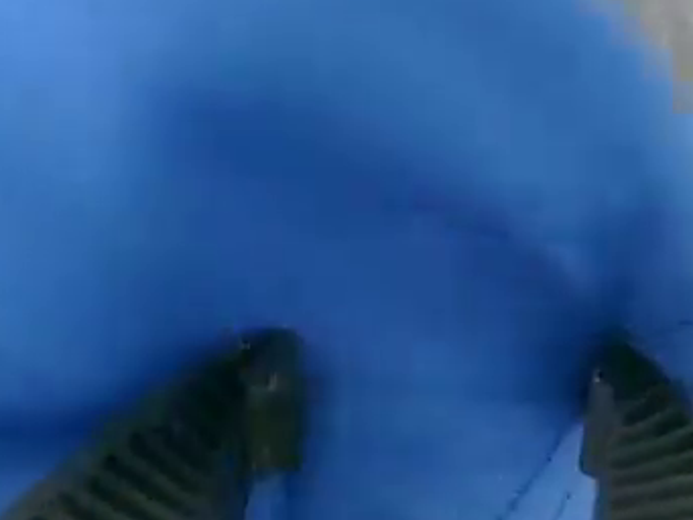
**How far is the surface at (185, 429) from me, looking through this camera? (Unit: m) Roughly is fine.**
around 0.11 metres

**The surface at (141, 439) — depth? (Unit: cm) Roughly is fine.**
around 10 centimetres

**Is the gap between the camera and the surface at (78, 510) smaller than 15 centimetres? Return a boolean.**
true

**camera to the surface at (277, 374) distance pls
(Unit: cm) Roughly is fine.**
around 12 centimetres

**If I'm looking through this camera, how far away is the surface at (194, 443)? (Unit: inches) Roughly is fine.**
around 4 inches

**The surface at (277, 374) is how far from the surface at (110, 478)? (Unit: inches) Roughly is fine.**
around 1 inch

